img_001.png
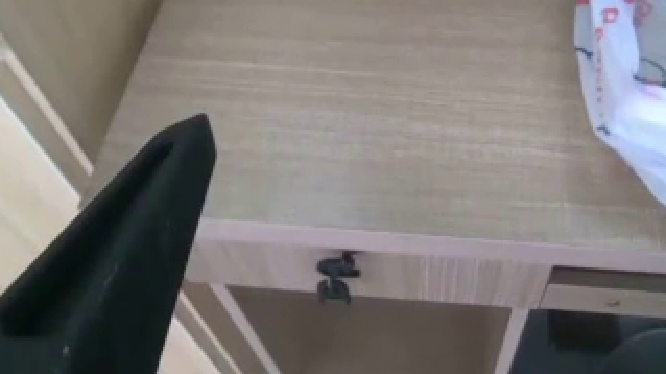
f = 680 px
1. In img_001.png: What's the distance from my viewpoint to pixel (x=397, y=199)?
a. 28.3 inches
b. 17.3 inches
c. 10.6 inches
b
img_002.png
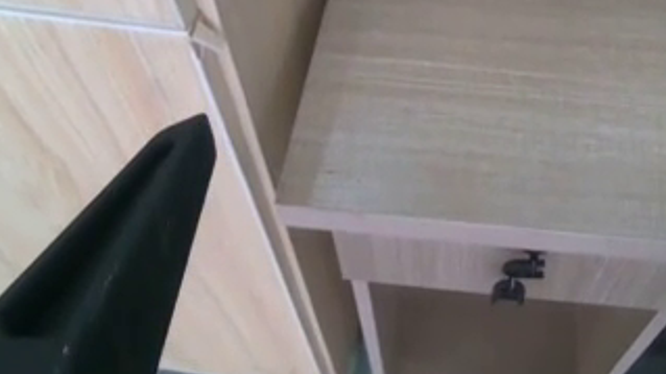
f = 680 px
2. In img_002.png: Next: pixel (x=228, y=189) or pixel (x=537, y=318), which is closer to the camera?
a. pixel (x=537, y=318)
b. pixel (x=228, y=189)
b
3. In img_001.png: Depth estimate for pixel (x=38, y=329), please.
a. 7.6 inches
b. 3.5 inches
b
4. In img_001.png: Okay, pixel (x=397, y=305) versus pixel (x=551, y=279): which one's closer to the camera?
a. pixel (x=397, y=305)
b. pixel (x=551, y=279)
b
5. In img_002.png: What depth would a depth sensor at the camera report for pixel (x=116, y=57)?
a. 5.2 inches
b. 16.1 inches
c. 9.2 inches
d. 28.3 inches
b
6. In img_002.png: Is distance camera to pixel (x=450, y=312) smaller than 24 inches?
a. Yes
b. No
b
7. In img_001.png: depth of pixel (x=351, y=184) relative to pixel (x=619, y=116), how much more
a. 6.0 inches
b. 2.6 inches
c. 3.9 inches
b
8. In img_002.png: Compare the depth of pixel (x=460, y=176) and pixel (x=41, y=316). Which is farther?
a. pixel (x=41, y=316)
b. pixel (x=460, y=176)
b
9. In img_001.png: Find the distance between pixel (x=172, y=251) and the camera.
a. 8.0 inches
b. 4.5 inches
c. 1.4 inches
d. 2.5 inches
b
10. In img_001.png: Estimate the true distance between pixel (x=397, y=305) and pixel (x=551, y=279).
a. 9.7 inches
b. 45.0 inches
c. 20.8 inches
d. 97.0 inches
c
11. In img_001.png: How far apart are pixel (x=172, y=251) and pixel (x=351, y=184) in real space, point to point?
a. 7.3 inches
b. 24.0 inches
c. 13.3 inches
c
